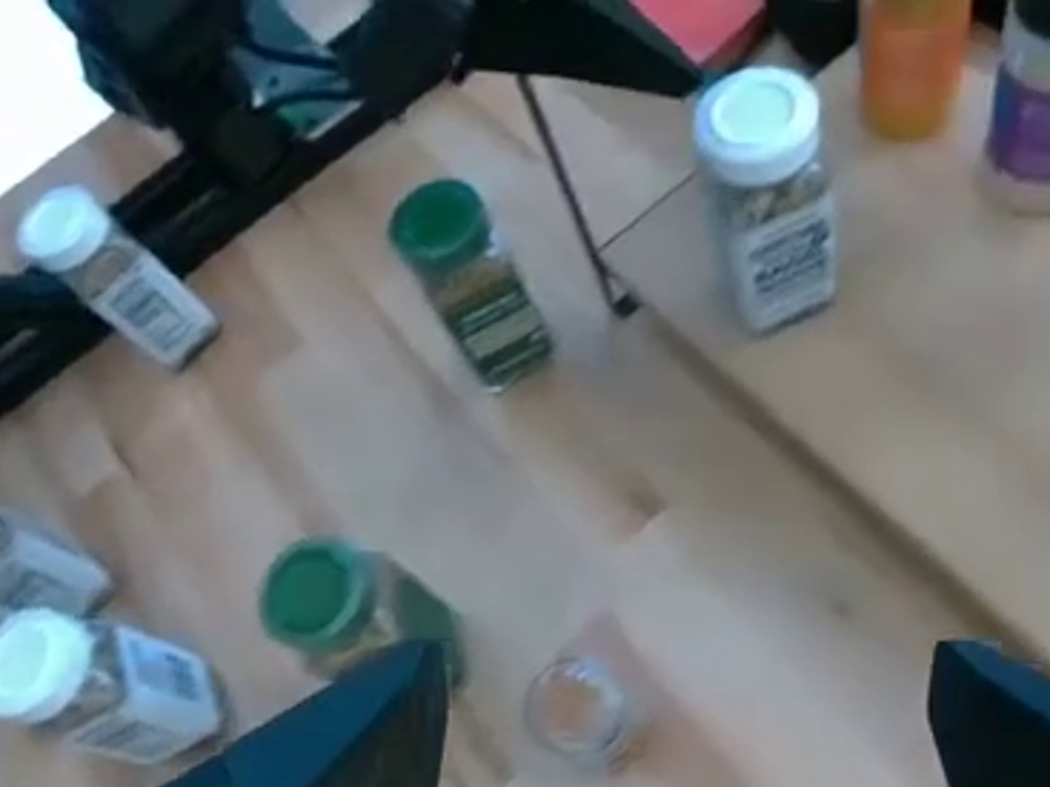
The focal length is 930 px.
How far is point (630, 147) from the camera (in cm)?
54.3
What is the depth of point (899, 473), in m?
0.38
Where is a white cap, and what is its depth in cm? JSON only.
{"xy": [756, 130], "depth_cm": 32.4}
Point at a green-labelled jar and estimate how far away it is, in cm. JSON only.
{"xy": [447, 241], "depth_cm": 40.0}
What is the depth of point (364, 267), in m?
0.55
